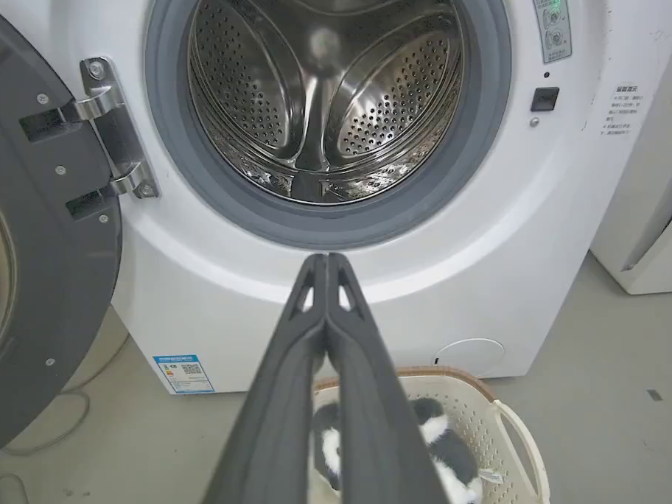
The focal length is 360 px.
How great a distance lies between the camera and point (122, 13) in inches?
11.27

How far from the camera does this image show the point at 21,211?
282 millimetres

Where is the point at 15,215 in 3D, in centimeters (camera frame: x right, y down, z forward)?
(-25.8, -2.9, 28.0)

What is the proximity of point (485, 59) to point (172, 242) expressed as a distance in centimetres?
38.1

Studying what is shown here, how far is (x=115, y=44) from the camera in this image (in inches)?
11.85

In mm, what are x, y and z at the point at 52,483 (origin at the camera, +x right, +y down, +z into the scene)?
(-442, 362, 545)

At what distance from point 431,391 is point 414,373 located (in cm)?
4.2

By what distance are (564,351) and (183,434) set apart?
69.1 cm

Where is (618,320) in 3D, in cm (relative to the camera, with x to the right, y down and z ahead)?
(56.6, 13.9, 71.5)

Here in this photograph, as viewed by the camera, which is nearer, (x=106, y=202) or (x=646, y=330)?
(x=106, y=202)

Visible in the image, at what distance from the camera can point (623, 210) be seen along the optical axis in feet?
2.401

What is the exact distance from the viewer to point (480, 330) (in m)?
0.520

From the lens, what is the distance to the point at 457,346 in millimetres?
544

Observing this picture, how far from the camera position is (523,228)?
0.407 meters

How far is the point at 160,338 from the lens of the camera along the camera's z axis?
0.519 metres

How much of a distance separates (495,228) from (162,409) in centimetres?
61.4

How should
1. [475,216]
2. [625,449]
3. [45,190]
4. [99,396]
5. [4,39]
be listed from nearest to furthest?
[4,39]
[45,190]
[475,216]
[625,449]
[99,396]

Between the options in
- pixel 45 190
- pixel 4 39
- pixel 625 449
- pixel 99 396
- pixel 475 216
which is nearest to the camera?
pixel 4 39

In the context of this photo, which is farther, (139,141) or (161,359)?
(161,359)

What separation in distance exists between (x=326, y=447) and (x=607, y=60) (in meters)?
0.498

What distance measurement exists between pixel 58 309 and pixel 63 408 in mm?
451

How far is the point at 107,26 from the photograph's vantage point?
292 mm

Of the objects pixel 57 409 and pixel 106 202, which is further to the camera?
pixel 57 409
